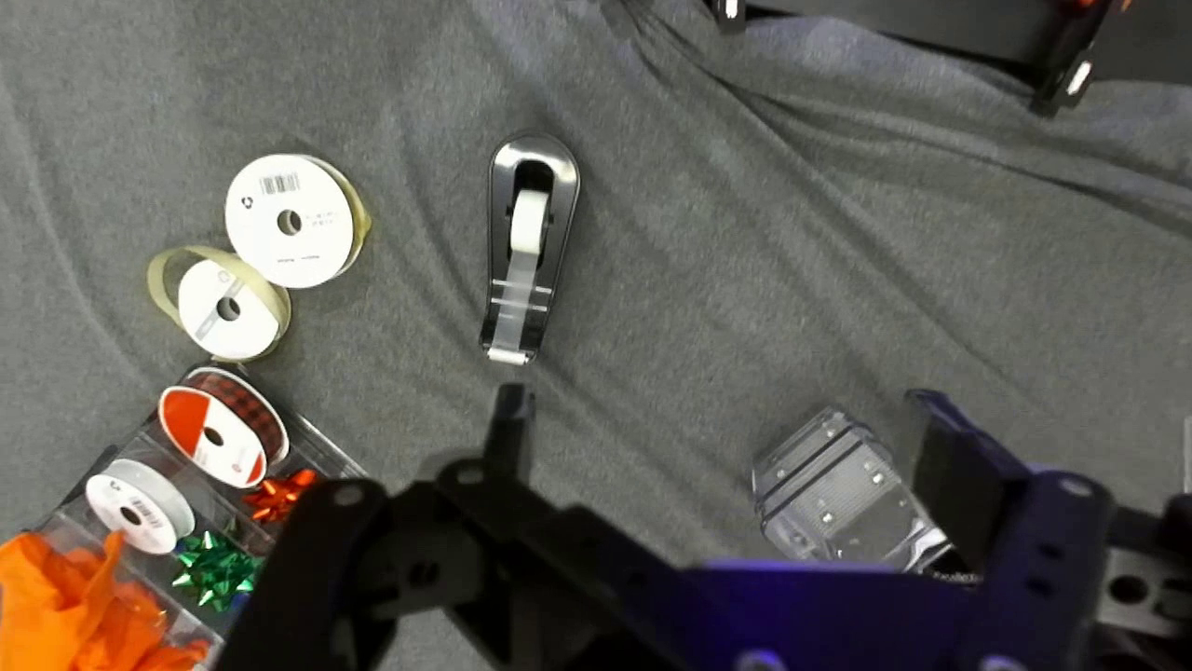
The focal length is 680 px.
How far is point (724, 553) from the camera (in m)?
0.581
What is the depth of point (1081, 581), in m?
0.085
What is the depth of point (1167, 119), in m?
0.440
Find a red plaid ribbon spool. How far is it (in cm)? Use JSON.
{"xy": [221, 422], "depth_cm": 51.9}
